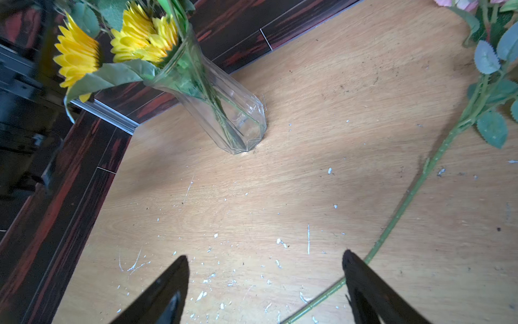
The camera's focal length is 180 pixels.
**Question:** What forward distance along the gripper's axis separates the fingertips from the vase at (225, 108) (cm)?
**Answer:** 23.0 cm.

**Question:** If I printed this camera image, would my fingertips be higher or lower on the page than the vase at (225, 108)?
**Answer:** Lower.

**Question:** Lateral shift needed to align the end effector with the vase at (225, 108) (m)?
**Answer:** 0.061 m left.

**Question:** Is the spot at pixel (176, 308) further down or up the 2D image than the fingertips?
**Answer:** Down.

